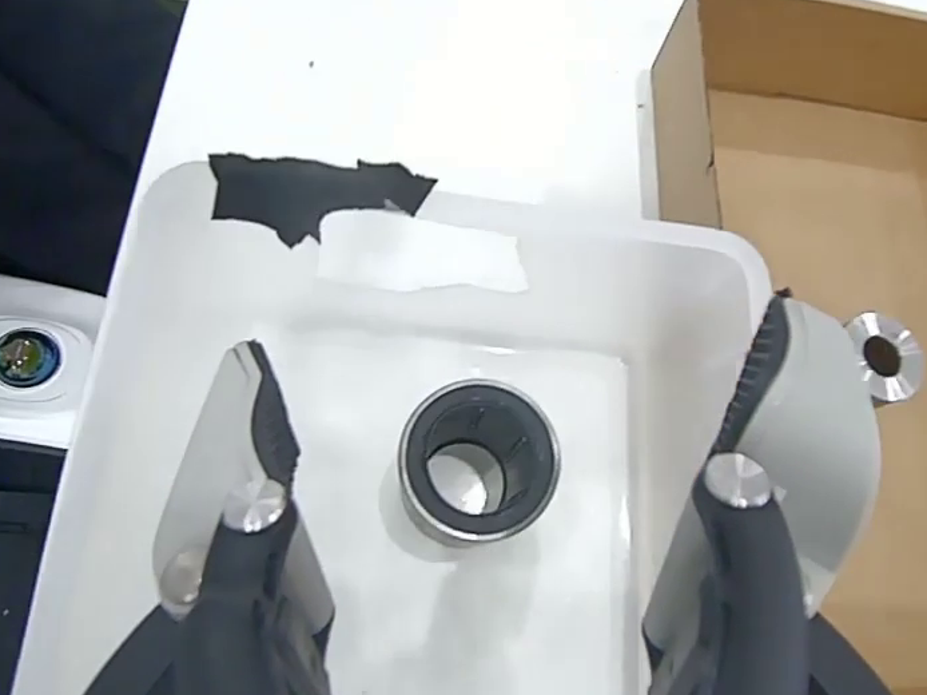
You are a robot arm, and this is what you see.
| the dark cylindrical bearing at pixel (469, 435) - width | 5.0 centimeters |
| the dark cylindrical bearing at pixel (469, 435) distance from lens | 22.6 centimeters |
